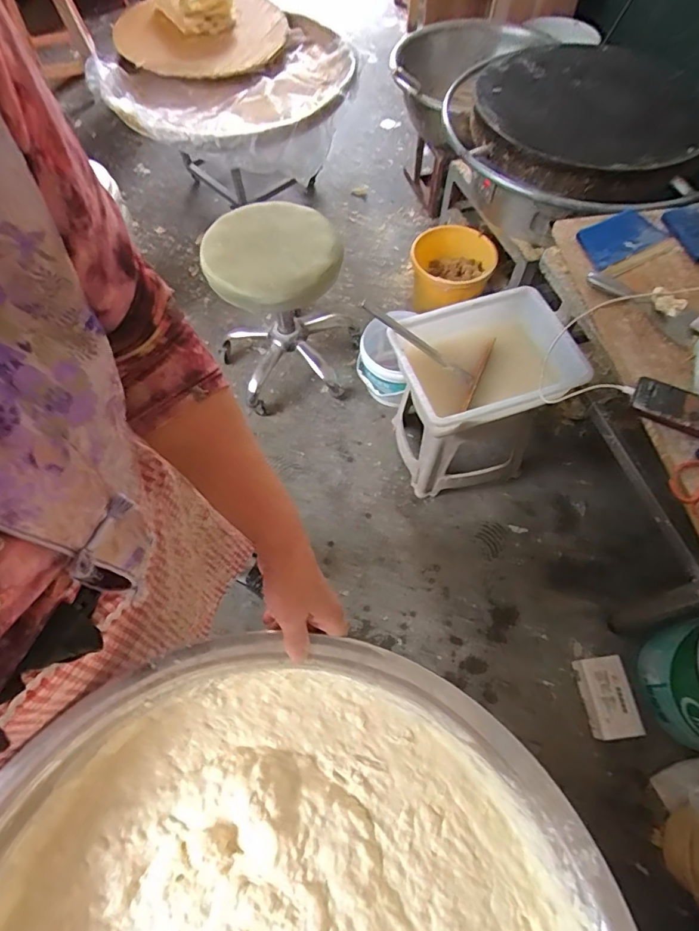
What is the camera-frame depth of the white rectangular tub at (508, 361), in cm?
101.6
